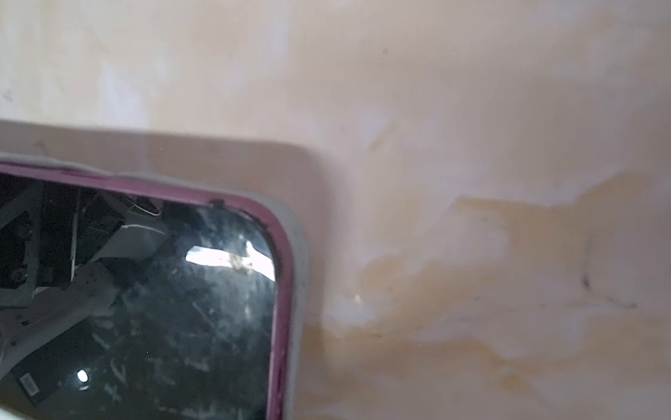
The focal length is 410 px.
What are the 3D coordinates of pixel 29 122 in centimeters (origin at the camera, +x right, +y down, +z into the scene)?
(-8.5, -2.3, 10.0)

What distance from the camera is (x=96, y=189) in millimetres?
86

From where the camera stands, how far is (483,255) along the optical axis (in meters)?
0.086

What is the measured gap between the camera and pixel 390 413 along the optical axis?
0.092 m

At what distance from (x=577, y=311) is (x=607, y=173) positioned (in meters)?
0.023

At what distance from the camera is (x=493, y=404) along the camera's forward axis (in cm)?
8.8

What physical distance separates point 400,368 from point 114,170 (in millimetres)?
83

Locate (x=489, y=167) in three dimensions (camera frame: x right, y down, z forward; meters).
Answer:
(0.027, -0.007, 0.084)

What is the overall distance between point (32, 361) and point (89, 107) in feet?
0.224

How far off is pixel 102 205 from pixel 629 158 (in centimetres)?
10.2

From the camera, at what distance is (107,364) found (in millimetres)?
92

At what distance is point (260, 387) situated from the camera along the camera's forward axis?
85mm

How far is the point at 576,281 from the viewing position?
0.275ft

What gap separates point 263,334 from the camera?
8.3 cm

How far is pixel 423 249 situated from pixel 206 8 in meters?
0.066

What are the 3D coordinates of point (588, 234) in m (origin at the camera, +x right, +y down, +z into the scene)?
(0.043, 0.005, 0.083)

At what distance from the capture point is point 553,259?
0.084 m
